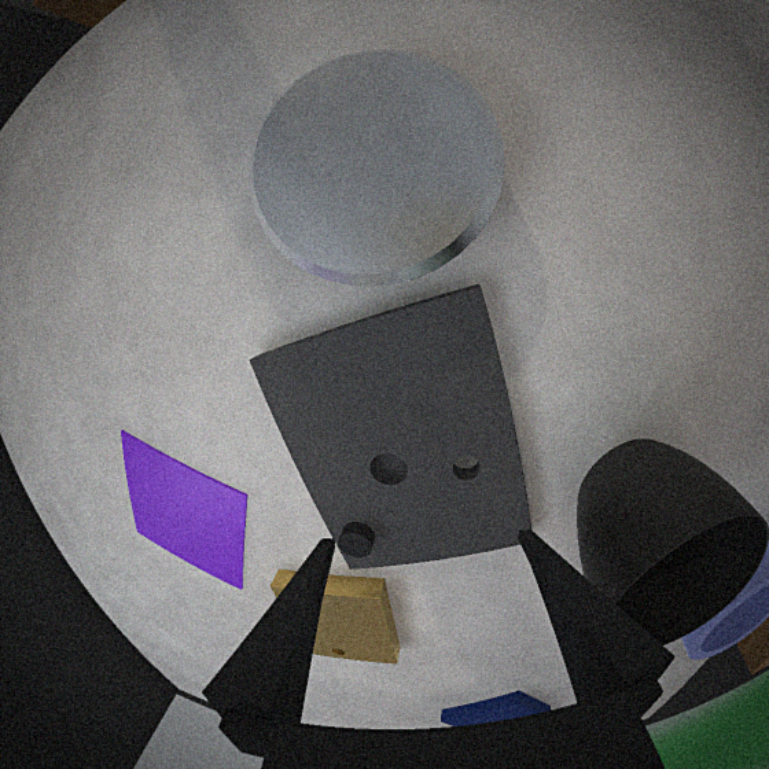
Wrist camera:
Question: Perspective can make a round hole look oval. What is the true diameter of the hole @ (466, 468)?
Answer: approximately 1.2 centimeters

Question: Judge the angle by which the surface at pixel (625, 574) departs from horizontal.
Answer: approximately 90°

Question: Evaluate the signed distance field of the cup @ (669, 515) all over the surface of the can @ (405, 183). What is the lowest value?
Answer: approximately 10.7 centimeters

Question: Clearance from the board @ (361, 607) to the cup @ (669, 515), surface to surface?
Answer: approximately 11.2 centimeters

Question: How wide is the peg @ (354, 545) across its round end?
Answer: approximately 1.8 centimeters

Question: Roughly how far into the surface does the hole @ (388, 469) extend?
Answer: approximately 0.6 centimeters

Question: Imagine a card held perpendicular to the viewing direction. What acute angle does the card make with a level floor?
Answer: approximately 22°

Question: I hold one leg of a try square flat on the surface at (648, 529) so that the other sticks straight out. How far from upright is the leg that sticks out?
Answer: approximately 89°

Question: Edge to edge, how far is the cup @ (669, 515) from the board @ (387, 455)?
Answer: approximately 2.3 centimeters

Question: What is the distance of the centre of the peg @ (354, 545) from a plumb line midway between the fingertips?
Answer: approximately 5.0 centimeters

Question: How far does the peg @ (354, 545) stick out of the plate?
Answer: approximately 0.9 centimeters

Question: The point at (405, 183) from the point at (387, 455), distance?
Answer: approximately 11.4 centimeters

